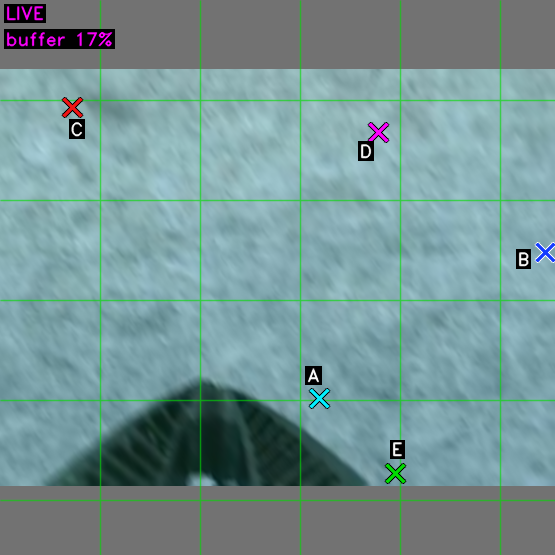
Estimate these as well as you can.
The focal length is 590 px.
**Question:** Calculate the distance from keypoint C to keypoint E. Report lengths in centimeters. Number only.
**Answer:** 14.2

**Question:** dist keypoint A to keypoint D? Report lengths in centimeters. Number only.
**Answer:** 8.3

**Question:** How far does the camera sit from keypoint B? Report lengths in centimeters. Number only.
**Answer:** 17.3

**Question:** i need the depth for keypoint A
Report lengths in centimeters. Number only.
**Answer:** 15.7

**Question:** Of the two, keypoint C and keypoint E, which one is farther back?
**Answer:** keypoint C

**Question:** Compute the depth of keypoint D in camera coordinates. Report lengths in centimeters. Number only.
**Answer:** 18.2

